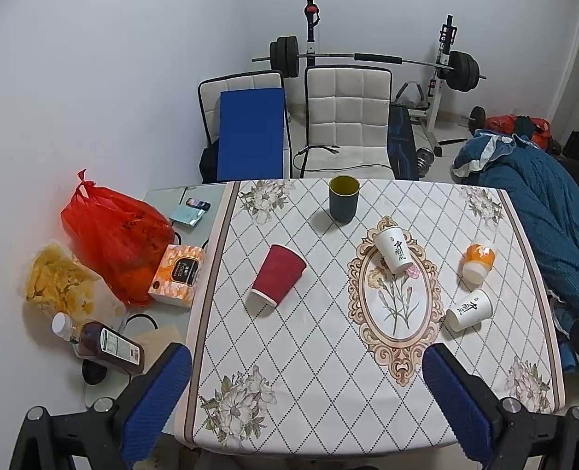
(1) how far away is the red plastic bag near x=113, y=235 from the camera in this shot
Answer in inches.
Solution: Approximately 21.2 inches
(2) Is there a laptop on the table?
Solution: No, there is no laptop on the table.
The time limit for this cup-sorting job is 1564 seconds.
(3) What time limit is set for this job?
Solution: 1564 seconds
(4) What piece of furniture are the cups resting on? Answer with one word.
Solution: Table
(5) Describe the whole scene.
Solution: Several cups, most of them lying on their sides, are spread over a table with a floral cover. Two pale padded chairs stand behind it, with a barbell on a rack further back. Plastic bags, a bottle and a small box are on the left, and a blue cloth is heaped on the right.
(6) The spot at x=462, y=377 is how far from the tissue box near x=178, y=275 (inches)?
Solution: Approximately 23.6 inches
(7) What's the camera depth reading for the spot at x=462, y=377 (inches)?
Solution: Approximately 3.0 inches
